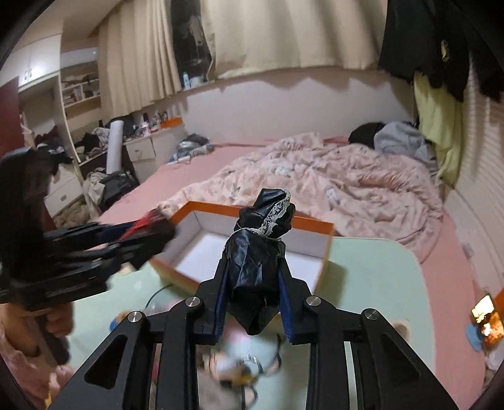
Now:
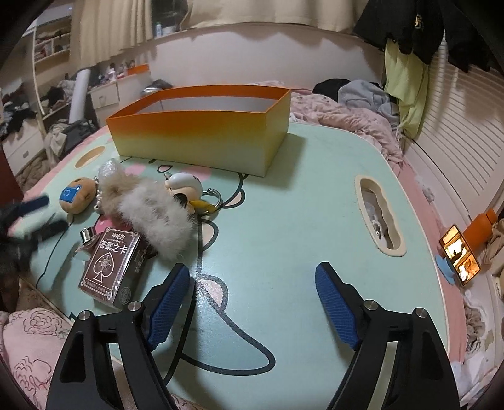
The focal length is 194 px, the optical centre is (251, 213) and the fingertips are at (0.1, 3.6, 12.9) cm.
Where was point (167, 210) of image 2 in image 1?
[218, 395]
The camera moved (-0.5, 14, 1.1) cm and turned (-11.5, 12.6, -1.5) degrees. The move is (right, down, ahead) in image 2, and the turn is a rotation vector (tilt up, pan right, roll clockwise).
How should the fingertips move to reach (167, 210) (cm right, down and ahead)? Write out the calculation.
Same point in image 1: (218, 395)
Lens distortion: too large to triangulate
Depth by eye ≈ 12.2 cm
Right of the camera ≈ -5.7 cm
Down from the camera ≈ -0.2 cm
From the fingertips = (right, down, depth) - fingertips = (-5.7, -0.2, 12.2) - (0.1, 3.6, 12.9) = (-5.8, -3.8, -0.7) cm
Between the fingers? no
